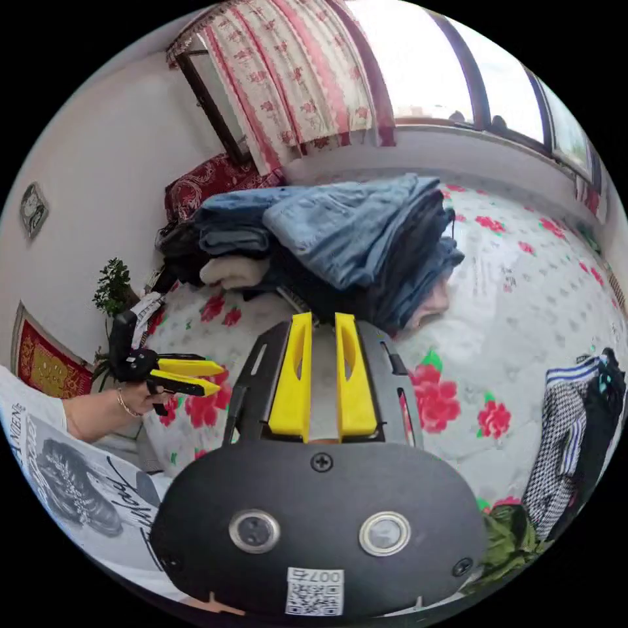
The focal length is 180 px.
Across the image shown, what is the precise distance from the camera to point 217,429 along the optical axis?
13.13 inches

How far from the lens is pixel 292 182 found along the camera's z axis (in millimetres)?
1210

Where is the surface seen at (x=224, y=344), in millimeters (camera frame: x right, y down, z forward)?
(-258, 67, 484)

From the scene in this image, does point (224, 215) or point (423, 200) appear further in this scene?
point (224, 215)

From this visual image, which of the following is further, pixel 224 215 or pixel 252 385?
pixel 224 215

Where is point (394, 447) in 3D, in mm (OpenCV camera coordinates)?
(24, 39, 46)

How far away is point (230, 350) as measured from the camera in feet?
1.524

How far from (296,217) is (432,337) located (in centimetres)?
33.2

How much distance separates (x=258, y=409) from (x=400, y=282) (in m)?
0.284

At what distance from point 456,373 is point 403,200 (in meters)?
0.310

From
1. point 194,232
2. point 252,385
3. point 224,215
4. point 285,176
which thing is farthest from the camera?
point 285,176

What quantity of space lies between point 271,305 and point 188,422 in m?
0.397

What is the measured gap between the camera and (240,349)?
17.87 inches

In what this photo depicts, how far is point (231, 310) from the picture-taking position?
0.561m

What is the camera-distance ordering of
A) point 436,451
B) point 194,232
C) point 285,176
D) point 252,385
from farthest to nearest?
point 285,176 → point 194,232 → point 436,451 → point 252,385

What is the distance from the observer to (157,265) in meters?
1.117

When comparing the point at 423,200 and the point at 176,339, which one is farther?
the point at 176,339

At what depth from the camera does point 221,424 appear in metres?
0.338

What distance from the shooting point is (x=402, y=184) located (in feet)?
0.872

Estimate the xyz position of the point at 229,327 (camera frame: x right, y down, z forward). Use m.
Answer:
(-0.259, 0.020, 0.519)

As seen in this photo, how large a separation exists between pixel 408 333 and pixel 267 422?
348mm

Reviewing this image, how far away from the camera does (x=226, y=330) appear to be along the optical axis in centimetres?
51.8

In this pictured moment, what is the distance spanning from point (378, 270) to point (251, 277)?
373 mm
